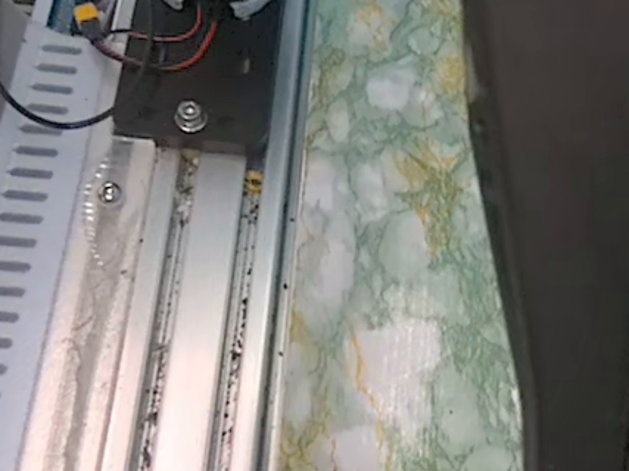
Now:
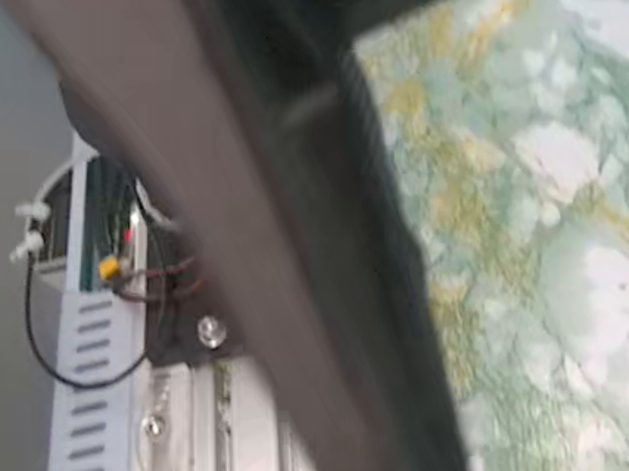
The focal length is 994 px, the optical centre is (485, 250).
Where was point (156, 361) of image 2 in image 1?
[122, 127]
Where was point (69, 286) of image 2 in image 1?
[36, 17]
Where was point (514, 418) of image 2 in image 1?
[478, 300]
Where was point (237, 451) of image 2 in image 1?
[190, 245]
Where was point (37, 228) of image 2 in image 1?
out of view
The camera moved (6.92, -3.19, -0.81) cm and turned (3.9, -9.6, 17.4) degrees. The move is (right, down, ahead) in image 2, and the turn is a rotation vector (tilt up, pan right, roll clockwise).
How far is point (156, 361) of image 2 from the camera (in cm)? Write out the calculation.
In image 1: (122, 127)
Lens distortion: small, but non-square pixels can throw off triangulation
Depth ≈ 48.7 cm
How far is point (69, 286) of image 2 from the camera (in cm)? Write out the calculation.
In image 1: (36, 17)
Lens distortion: small, but non-square pixels can throw off triangulation
Depth ≈ 52.3 cm
